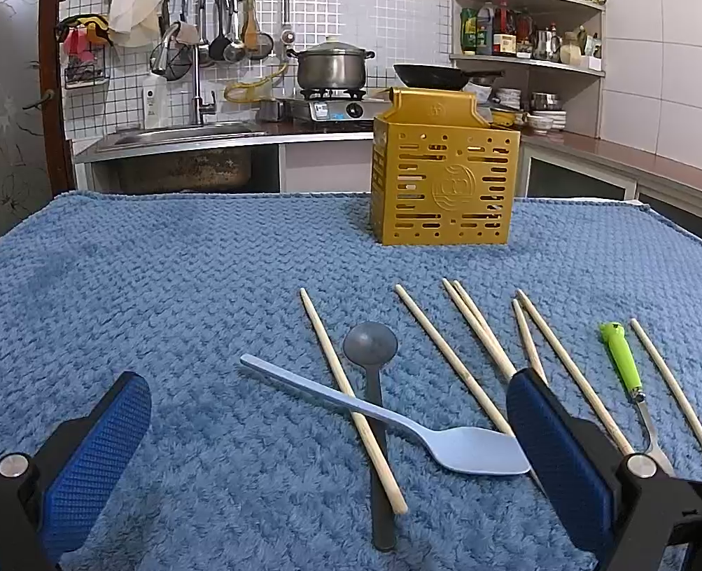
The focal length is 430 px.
Which one is deeper in the image, the spot at (234, 562) or the dark grey spoon? Answer: The dark grey spoon.
From the camera, how far is the pale blue spoon near (474, 450)? Answer: About 0.207 metres.
Find a wooden chopstick and give the pixel. Answer: (367, 434)
Locate the yellow slotted utensil holder with one point. Answer: (444, 167)
